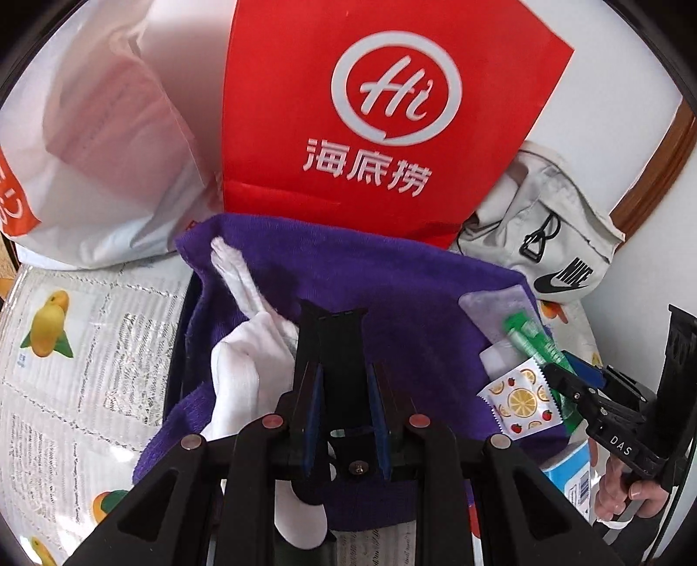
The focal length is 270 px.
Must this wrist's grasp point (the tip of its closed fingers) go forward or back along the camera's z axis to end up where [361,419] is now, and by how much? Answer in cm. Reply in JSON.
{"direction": "back", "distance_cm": 2.3}

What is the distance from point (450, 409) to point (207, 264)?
8.22 inches

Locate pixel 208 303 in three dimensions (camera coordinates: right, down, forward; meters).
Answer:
(-0.086, 0.001, 0.153)

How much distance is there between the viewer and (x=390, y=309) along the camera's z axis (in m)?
0.23

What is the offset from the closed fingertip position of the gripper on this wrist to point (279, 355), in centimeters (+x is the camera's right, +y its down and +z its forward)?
(-3.5, -0.6, 0.9)

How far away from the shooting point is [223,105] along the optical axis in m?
0.13

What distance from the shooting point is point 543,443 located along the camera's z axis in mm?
171

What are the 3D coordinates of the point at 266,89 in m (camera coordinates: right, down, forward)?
(-0.050, -0.135, 0.125)

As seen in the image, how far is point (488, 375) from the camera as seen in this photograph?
21.9cm

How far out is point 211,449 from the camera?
0.218ft

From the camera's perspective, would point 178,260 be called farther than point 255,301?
Yes

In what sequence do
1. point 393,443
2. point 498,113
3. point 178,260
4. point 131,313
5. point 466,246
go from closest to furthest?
point 393,443, point 498,113, point 131,313, point 178,260, point 466,246

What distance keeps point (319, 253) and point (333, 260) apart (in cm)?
1.4

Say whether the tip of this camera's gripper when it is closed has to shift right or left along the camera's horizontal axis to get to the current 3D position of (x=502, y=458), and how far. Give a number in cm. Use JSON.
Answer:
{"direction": "right", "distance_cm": 4.5}

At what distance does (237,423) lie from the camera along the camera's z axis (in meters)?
0.09

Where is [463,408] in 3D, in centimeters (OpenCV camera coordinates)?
(9.9, 8.9, 19.6)

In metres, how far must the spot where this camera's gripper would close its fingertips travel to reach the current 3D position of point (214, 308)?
0.10

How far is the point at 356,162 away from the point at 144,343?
0.664 feet

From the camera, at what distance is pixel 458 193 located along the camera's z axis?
19.8 cm

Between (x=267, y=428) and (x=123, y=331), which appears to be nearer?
(x=267, y=428)

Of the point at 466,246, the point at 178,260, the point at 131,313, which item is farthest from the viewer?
the point at 466,246

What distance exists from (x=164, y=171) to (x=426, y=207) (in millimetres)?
211

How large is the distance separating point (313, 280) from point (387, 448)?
16.2 centimetres

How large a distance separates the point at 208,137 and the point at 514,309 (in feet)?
1.09

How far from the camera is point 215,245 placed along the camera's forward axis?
137 mm

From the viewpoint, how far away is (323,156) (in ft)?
0.56

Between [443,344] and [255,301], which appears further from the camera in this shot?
[443,344]
